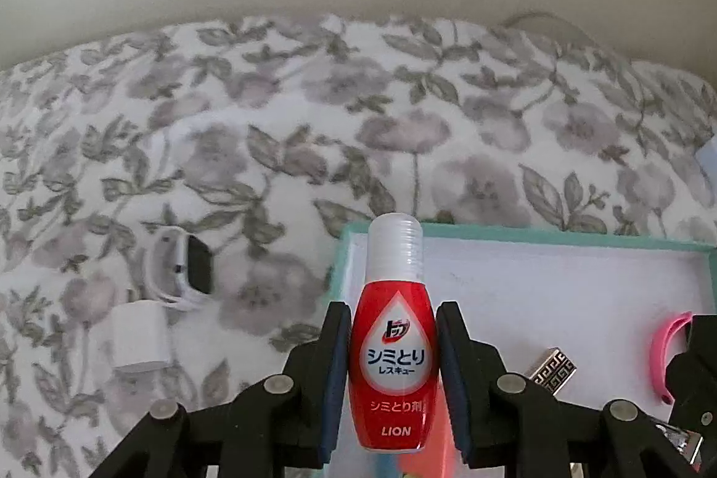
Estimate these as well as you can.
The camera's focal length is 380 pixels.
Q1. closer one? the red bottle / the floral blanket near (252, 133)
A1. the red bottle

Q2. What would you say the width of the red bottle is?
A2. about 0.025 m

